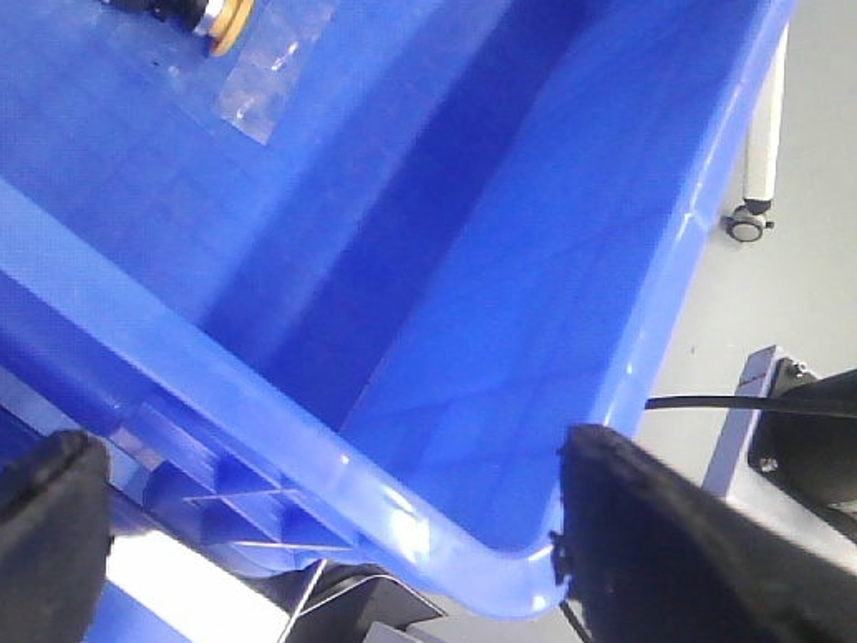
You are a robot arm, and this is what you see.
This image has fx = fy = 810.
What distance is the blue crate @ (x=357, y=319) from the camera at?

39.0 cm

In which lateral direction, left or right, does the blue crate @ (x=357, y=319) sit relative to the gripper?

right

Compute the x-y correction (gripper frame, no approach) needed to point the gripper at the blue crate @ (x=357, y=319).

1.8 cm right / 7.4 cm down

